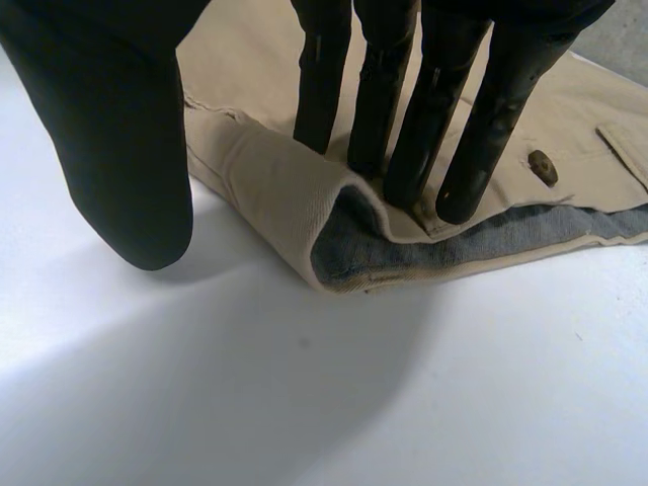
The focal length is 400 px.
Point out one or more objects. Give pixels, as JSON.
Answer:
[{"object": "small dark button", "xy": [544, 168]}]

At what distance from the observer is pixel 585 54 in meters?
0.615

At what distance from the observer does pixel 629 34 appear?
0.576 m
